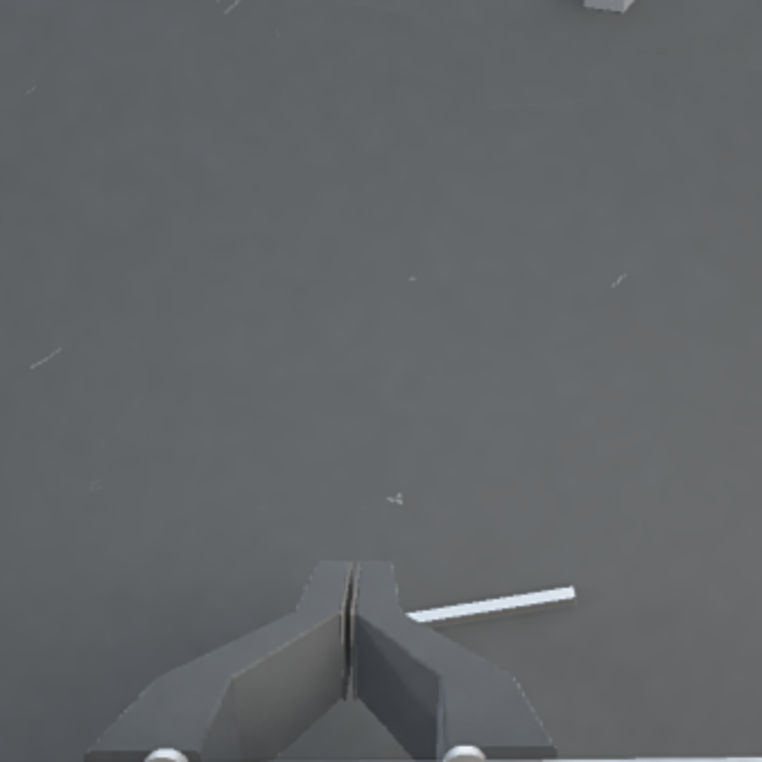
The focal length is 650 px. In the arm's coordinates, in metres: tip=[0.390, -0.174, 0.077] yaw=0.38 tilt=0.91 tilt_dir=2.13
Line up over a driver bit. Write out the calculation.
Driver bit: pixel (496, 607)
Going straight down, the gripper lands at: (393, 642)
Offset right in the image ≈ 0.026 m
Offset up in the image ≈ 0.006 m
Image right, in the arm's axes = (cos(yaw), sin(yaw)) = (cos(0.38), sin(0.38)) = (0.929, 0.371)
Image up, in the arm's axes = (-sin(yaw), cos(yaw)) = (-0.371, 0.929)
Move = offset right · image right + offset up · image up = 0.026 · (0.929, 0.371) + 0.006 · (-0.371, 0.929) = (0.022, 0.015) m
Target = tip + move = (0.390, -0.174) + (0.022, 0.015) = (0.412, -0.159) m
Distance to move = √(0.022² + 0.015²) = 0.027 m
Lined up to begin with (within 0.02 m)? 0.027 ≥ 0.02, so no
